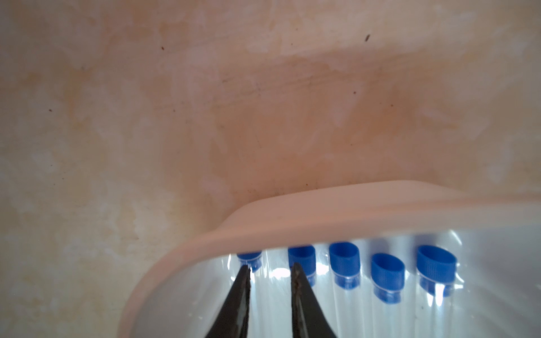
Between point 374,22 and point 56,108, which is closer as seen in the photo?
point 374,22

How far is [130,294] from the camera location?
0.462 ft

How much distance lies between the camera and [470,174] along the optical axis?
0.323 ft

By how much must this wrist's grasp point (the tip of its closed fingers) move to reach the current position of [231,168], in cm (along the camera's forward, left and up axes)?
(2.0, 2.2, 4.9)

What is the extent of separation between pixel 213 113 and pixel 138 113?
0.160 feet

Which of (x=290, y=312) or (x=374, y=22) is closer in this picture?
(x=374, y=22)

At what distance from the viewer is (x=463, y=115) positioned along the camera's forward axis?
0.311 ft

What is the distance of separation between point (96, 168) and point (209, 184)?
81 millimetres

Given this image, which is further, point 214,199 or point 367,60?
point 214,199

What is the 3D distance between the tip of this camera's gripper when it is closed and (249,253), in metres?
0.02

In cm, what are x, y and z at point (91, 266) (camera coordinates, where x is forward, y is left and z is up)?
(14.2, 13.1, -7.1)

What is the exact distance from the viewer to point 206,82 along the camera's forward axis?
0.11 m

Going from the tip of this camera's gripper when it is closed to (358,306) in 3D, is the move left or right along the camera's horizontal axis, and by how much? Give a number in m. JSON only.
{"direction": "right", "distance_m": 0.056}

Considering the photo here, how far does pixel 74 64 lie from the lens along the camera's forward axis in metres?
0.12

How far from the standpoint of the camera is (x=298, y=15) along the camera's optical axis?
0.10 meters

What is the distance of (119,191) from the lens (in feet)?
0.42

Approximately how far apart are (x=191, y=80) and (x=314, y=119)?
0.07 m

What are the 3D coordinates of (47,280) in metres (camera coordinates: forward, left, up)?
(0.150, 0.174, -0.086)

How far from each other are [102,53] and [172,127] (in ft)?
0.19

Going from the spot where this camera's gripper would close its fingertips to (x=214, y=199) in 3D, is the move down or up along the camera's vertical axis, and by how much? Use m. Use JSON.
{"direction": "up", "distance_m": 0.030}

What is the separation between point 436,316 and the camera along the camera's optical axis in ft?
0.36

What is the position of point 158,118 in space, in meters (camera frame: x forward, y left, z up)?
(0.116, 0.066, 0.027)

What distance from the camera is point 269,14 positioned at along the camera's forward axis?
0.10m

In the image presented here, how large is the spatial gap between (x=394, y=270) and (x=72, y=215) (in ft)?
0.69

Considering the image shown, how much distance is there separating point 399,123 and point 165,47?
0.443 feet
